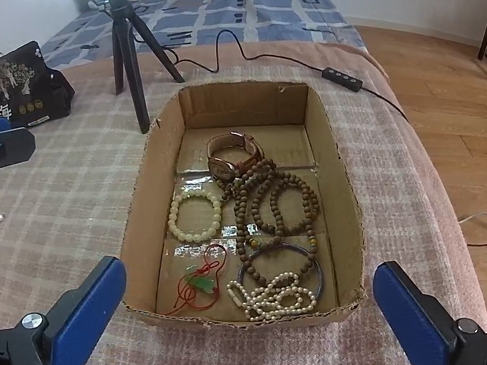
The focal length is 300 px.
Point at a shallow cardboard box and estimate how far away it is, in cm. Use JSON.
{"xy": [286, 116], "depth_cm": 36.7}
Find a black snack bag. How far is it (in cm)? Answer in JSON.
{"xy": [16, 87], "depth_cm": 37.7}
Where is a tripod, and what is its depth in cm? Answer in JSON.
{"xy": [127, 21], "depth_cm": 34.7}
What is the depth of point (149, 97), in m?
0.454
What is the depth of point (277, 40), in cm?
60.6
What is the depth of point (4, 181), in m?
0.343
